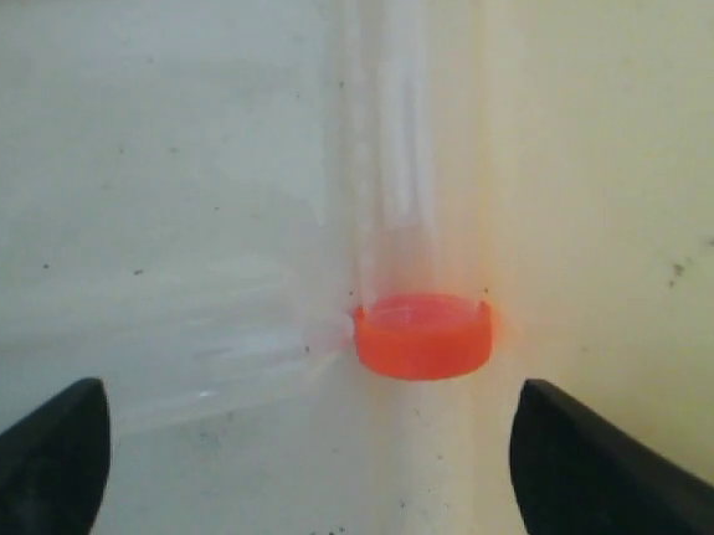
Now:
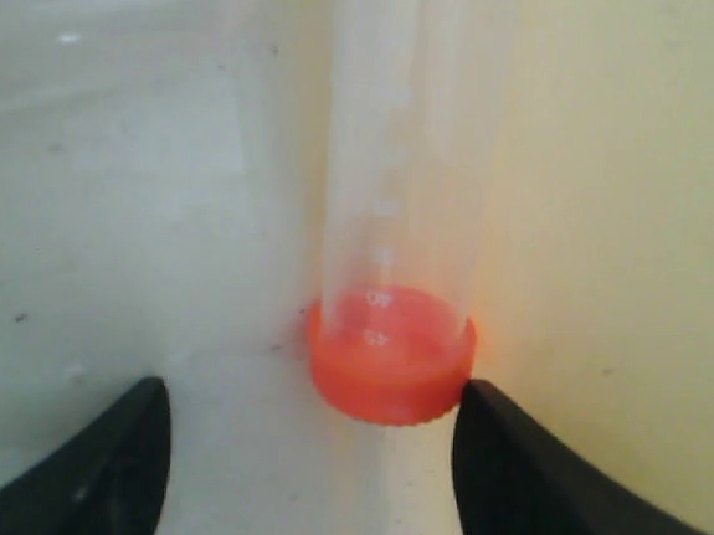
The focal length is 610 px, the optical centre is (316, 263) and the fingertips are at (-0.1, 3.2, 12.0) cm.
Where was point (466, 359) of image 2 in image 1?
[482, 327]
